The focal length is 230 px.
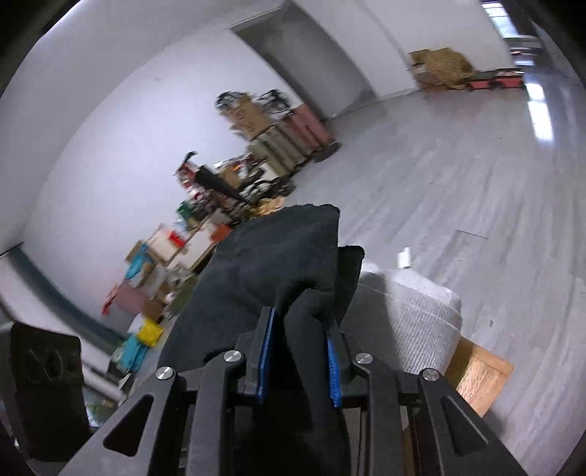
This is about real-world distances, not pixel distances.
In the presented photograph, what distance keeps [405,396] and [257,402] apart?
0.050 meters

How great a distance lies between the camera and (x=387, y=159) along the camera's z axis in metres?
1.428

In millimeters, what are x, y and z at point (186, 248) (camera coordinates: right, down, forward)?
(-1195, -52, 2277)

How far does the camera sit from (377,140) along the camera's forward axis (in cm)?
177.2

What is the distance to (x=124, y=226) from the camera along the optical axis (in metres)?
2.146

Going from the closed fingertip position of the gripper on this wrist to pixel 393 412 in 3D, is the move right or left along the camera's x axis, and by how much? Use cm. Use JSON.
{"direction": "right", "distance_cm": 2.7}

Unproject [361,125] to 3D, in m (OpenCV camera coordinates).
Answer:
(0.842, -1.602, 2.360)

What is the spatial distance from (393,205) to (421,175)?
28.5cm

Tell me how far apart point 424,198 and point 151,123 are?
2.915 meters

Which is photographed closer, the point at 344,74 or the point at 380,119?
the point at 380,119

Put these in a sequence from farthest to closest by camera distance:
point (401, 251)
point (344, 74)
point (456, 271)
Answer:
1. point (344, 74)
2. point (401, 251)
3. point (456, 271)

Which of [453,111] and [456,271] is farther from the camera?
[453,111]

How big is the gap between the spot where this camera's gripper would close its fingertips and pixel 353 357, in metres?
0.058

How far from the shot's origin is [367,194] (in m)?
1.314

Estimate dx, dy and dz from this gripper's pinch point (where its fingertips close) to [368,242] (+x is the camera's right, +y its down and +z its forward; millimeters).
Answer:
(356, -87, 900)

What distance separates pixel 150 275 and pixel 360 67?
4.039 metres

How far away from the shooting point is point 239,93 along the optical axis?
6.989 ft

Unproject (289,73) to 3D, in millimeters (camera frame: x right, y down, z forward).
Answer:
(-81, -3017, 2833)

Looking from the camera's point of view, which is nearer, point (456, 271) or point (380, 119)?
point (456, 271)

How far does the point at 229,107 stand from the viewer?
2140 mm

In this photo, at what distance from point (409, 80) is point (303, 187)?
239.8cm

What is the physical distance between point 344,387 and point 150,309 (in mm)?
2902

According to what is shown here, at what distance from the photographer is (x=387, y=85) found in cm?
242.1

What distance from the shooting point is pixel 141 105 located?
182.8 centimetres

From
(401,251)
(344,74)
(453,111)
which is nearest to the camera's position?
(401,251)

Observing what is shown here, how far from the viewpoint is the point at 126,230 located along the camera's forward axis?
217.1cm

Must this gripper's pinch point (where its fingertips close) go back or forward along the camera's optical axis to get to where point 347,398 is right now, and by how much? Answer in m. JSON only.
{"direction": "back", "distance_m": 0.070}
